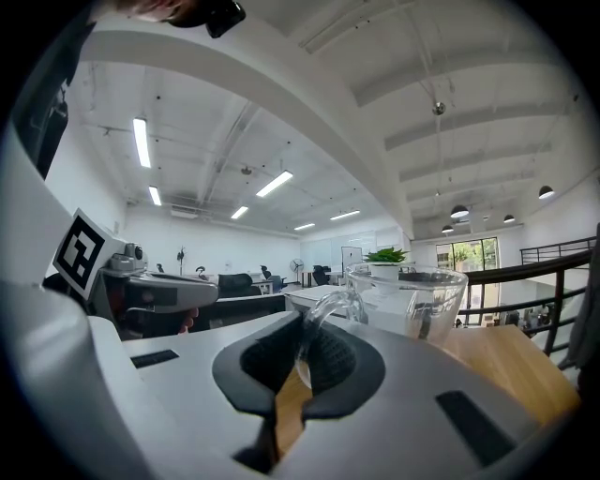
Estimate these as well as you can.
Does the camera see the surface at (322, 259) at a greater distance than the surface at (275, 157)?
Yes
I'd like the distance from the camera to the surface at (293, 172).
3.9 m
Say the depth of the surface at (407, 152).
2.8 m
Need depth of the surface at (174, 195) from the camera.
3.8 m
